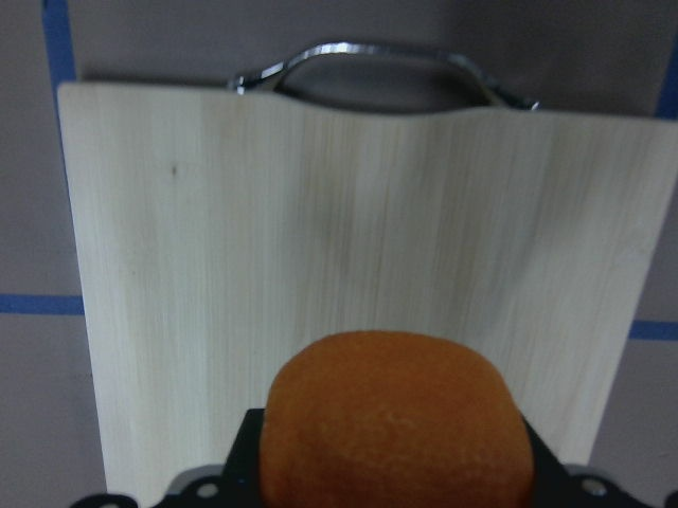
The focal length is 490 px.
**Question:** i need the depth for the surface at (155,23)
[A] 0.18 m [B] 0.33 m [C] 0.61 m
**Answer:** A

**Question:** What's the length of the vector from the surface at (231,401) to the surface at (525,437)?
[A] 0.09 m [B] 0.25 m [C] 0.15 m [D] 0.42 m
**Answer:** C

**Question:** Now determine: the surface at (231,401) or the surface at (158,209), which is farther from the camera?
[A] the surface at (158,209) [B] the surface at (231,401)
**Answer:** B

